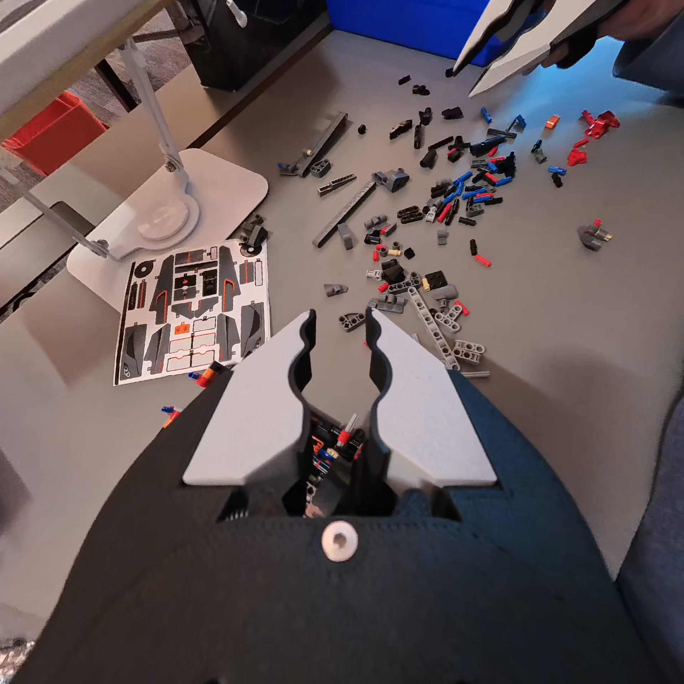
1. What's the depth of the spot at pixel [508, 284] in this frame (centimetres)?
26.3
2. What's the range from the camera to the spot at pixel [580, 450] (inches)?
8.2
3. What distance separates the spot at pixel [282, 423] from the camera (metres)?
0.075
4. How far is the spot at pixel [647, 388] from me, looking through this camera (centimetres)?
21.7
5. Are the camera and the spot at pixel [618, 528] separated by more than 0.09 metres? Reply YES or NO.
YES
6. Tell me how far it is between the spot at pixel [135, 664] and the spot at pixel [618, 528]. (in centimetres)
27.2
